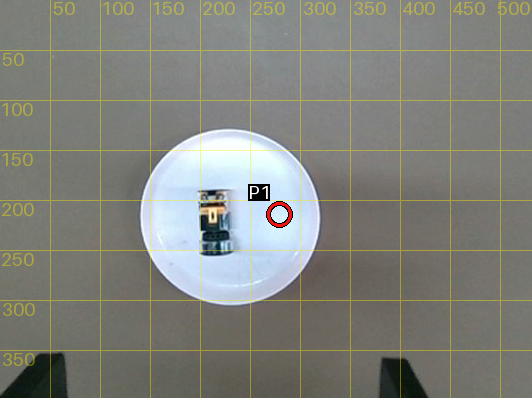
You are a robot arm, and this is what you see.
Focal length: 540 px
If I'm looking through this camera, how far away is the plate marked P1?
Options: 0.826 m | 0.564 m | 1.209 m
0.564 m
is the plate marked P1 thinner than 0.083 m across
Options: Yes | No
No
